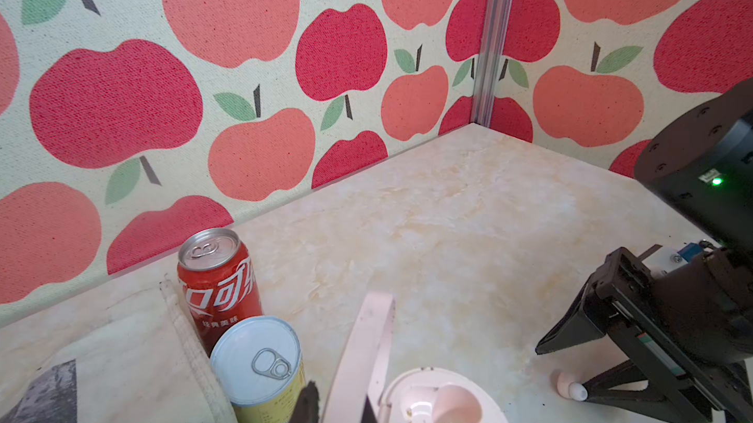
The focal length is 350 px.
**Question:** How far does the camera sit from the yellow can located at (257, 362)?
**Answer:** Somewhere near 28.1cm.

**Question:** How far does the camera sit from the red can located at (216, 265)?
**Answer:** Somewhere near 29.6cm.

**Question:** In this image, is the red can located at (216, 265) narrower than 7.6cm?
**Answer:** yes

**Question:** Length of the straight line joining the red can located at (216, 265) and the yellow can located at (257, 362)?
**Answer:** About 8.2cm.

